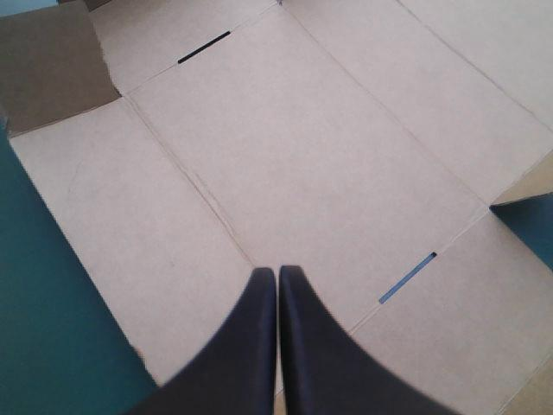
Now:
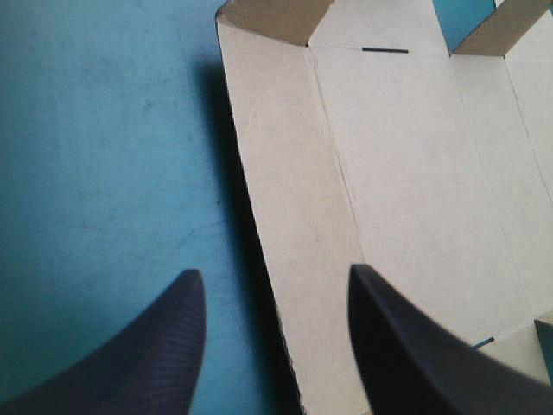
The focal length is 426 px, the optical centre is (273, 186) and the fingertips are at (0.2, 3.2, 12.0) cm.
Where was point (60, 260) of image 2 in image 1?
out of view
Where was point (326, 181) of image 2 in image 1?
[173, 202]
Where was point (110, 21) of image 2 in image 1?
out of view
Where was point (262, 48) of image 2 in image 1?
[66, 130]
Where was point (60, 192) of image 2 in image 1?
out of view
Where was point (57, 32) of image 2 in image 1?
out of view
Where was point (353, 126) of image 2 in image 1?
[192, 136]
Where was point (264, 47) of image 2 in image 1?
[69, 127]
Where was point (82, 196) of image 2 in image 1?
out of view
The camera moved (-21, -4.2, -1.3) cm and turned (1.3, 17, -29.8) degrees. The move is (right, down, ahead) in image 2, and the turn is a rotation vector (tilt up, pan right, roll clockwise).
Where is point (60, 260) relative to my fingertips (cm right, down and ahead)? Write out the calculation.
Match in image 1: out of view, so can't triangulate
Depth by eye ≈ 22.4 cm
Right of the camera = (x − centre x) × depth / focal length = (60 − 273) × 22.4 / 426 = -11.2 cm
Down from the camera = (y − centre y) × depth / focal length = (260 − 186) × 22.4 / 426 = 3.9 cm
From the fingertips = (right, down, depth) − fingertips = (-11.2, 3.9, 22.4) − (0.2, 3.2, 12.0) = (-11.4, 0.7, 10.4) cm
Would the fingertips close on that exact spot? no
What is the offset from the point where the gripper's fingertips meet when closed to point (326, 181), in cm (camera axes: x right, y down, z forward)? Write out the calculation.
Match in image 1: (173, 202)
Lens distortion: small
With the camera's turn undone = (173, 202) rotated by (-1.3, -17, 29.8) degrees = (35, 121)
Disparity in x = 35 − 326 = -291 px
Pixels from centre = 35 − 273 = -238 px
Depth = (focal length × move right − pixels from centre × move ahead) / disparity = (426 × (-21) − (-238) × (-1.3)) / (-291) = (-8946 − 309.4) / (-291) = -9255.4 / (-291) = 31.8 cm
Right of the camera = (x − centre x) × depth / focal length = (326 − 273) × 31.8 / 426 = 4.0 cm
Down from the camera = (y − centre y) × depth / focal length = (181 − 186) × 31.8 / 426 = -0.4 cm
From the fingertips = (right, down, depth) − fingertips = (4.0, -0.4, 31.8) − (0.2, 3.2, 12.0) = (3.8, -3.6, 19.8) cm
Would the fingertips close on that exact spot? no
